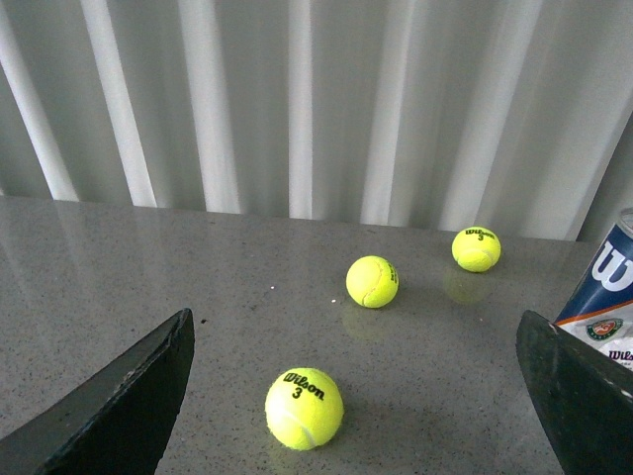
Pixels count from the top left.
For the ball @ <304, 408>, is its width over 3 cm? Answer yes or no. yes
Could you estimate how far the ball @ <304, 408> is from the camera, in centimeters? It's roughly 32.5 cm from the lens.
